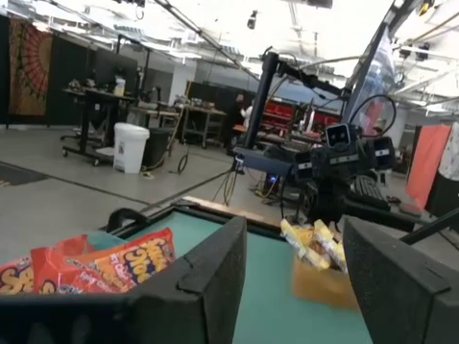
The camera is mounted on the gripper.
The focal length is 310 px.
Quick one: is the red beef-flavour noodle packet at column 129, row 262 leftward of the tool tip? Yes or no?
Yes.
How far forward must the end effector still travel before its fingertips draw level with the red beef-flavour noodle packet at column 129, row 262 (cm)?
About 21.5 centimetres.
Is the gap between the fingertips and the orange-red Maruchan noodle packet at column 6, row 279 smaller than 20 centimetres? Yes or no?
No.
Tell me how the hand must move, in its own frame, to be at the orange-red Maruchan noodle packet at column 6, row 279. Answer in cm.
Left 30.6 centimetres, down 17.3 centimetres, forward 19.0 centimetres.
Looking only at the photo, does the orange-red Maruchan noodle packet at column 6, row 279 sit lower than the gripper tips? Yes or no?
Yes.
